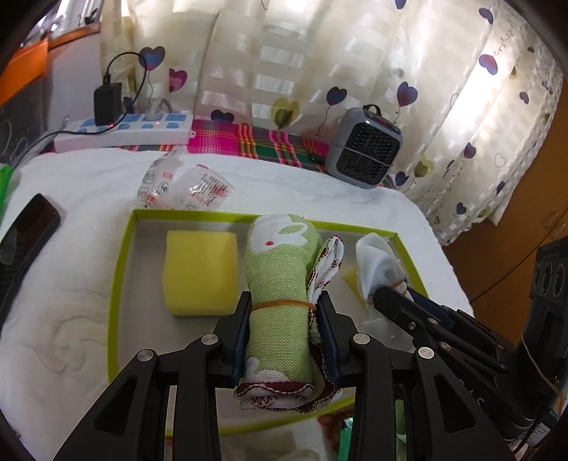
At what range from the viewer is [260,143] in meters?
0.36

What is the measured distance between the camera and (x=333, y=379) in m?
0.07

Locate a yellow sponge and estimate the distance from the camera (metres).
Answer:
(200,271), 0.132 metres

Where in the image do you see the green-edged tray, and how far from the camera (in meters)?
(122,262), 0.116 meters

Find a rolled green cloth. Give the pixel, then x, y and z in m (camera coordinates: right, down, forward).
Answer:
(277, 273), at (-0.003, 0.015, 0.103)

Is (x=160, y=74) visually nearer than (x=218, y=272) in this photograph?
No

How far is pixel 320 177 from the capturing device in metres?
0.34

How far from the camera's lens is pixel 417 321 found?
10.9 cm

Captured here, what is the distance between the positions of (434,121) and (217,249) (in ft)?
1.74

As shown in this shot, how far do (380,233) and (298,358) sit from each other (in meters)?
0.20

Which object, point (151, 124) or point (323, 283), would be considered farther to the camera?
point (151, 124)

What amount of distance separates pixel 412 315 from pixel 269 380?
0.10 m

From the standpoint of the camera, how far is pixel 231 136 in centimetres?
34.7

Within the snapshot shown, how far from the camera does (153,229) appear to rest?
0.15 meters

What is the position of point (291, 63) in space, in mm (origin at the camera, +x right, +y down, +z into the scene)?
(14, -315, 294)

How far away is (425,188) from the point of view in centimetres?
60.4

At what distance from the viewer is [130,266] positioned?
13.2 centimetres

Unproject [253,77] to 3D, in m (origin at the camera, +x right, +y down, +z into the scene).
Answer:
(-0.052, -0.287, 0.303)

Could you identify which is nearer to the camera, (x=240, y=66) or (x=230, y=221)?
(x=230, y=221)

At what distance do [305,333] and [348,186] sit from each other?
1.038 ft
